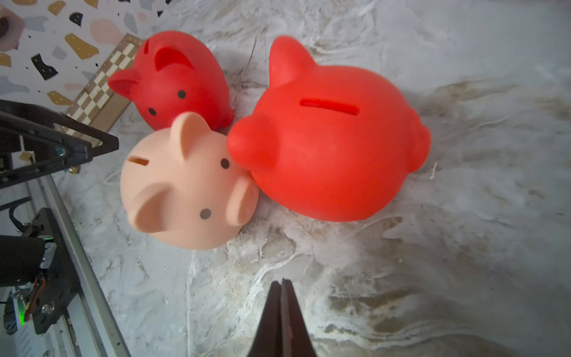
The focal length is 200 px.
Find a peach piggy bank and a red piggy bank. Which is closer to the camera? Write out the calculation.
Peach piggy bank: at (189, 195), depth ~ 13.6 cm
Red piggy bank: at (332, 142), depth ~ 10.1 cm
Depths: 10.1 < 13.6
Answer: red piggy bank
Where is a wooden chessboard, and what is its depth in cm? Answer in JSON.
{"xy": [98, 107], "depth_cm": 36.3}
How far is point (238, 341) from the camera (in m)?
0.179
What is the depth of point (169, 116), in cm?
20.6
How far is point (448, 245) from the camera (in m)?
0.149
